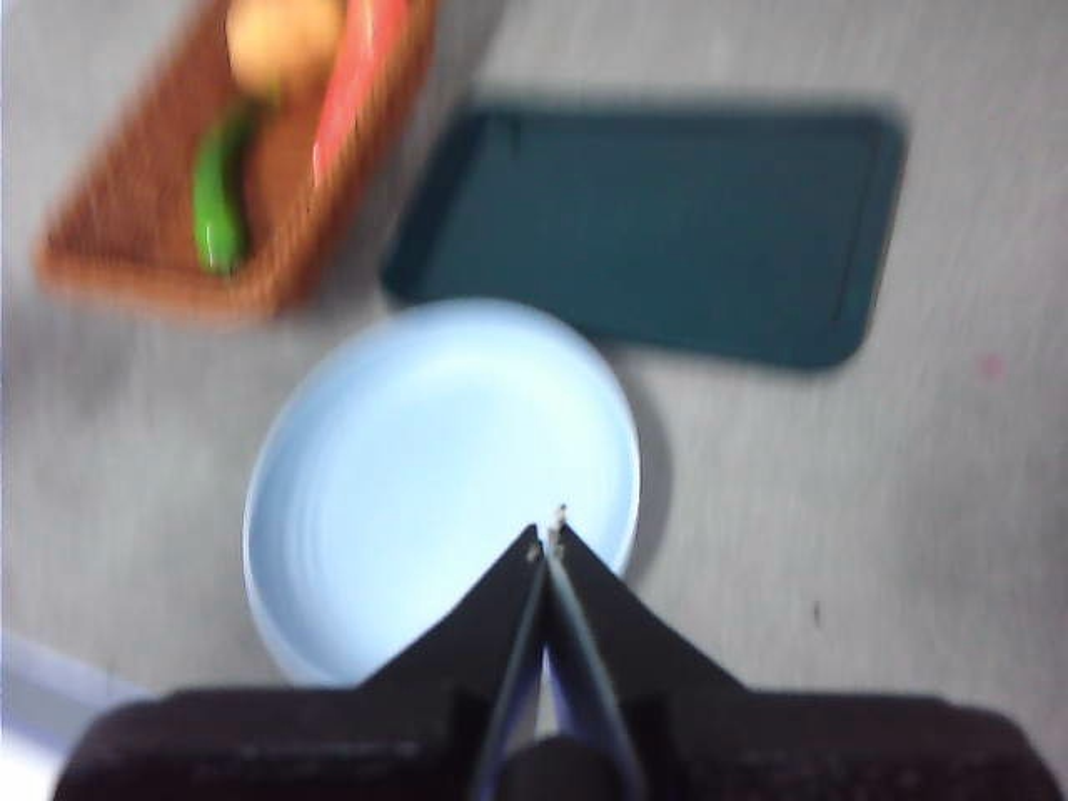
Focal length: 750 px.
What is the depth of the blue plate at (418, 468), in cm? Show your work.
True span: about 20.7 cm
Edge pixels: (242, 552), (627, 399)
Apparent span = sqrt((627 - 242)^2 + (552 - 399)^2) = 414 px
Depth = focal length * true span / apparent span = 750 * 20.7 / 414 = 37.5 cm
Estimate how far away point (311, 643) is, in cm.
36.7
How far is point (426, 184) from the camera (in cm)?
46.9
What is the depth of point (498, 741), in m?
0.080
